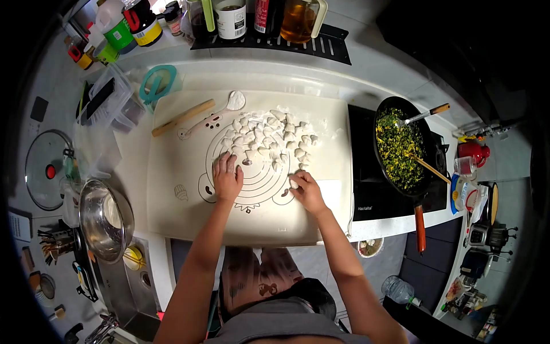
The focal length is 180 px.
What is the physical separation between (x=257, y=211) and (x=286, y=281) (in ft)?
0.769

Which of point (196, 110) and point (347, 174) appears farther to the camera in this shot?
point (347, 174)

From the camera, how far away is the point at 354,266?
33.6 centimetres

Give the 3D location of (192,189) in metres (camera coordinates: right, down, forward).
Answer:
(-0.255, 0.050, 0.503)

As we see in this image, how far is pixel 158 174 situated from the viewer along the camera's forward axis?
0.494 meters

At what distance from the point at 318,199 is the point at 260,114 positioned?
0.318 m

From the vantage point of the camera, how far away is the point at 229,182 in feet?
1.551

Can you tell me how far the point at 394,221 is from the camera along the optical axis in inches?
22.75

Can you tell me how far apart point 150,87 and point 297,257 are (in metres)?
1.417

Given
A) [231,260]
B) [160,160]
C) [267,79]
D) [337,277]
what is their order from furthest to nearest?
[231,260], [267,79], [160,160], [337,277]

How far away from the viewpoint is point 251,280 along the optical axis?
0.461 meters

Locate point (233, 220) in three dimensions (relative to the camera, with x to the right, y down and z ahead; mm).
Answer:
(-127, 145, 518)

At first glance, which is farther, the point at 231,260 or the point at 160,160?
the point at 231,260

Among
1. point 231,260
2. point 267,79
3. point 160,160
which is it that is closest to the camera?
point 160,160

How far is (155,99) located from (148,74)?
0.127 metres

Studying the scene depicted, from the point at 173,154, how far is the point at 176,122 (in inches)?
4.29

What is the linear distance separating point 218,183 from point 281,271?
36.3 centimetres

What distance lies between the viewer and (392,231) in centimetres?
57.6

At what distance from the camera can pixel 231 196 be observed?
48.1 centimetres

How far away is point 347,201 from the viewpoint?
0.557 m

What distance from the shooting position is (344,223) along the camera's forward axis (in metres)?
0.553

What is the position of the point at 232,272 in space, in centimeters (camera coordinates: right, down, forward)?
(-14.8, 34.2, 52.9)

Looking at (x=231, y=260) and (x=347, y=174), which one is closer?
(x=347, y=174)
